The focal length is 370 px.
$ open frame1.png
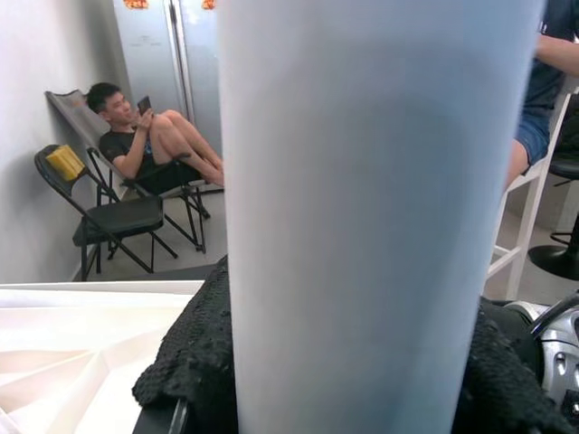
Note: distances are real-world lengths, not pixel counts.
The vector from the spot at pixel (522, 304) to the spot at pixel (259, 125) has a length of 0.250 m.
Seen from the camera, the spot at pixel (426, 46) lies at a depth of 0.047 m.
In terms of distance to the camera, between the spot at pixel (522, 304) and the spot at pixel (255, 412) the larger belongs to the spot at pixel (522, 304).
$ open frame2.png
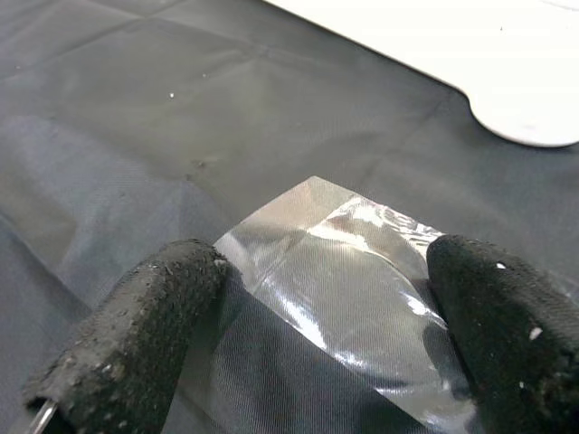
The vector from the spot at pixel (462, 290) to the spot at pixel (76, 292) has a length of 0.115 m.
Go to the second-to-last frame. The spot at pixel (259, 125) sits 0.054 m from the camera.
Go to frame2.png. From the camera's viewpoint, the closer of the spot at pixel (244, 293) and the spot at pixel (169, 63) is the spot at pixel (244, 293).
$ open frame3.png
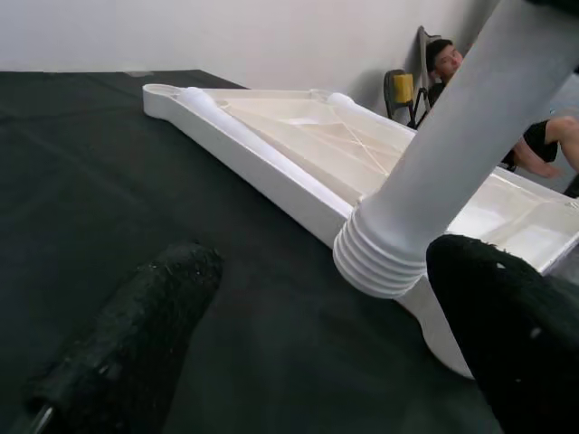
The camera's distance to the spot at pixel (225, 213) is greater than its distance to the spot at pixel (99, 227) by 0.064 m.
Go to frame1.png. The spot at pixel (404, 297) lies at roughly 0.057 m from the camera.
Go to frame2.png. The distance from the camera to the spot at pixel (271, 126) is 0.185 m.
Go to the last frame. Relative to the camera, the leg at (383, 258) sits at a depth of 0.198 m.
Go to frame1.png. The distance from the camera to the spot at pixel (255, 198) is 0.058 m.
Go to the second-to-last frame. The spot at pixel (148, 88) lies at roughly 0.213 m from the camera.
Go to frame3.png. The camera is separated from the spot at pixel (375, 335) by 0.265 m.
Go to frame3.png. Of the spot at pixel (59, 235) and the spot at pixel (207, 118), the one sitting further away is the spot at pixel (207, 118).
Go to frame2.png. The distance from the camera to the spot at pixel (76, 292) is 0.120 m.
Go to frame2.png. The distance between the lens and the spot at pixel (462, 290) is 0.085 m.
